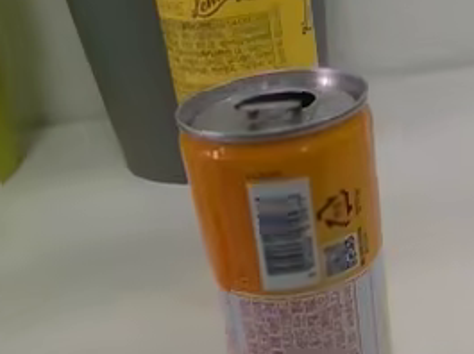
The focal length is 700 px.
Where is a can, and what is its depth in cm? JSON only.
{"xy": [285, 195], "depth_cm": 17.1}
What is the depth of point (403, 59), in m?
0.639
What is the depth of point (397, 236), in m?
0.378
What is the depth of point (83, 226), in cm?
43.5
